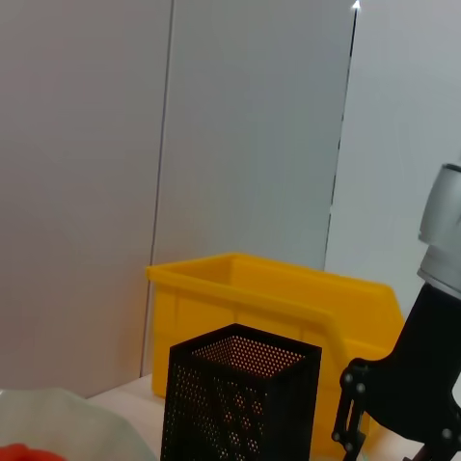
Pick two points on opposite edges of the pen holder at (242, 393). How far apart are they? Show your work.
Physical span: about 9.8 cm
Edge pixels: (166, 389), (316, 402)
Apparent span = sqrt((316 - 166)^2 + (402 - 389)^2) = 151 px
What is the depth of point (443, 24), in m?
0.833
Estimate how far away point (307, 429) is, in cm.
38.9
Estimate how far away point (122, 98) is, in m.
0.502
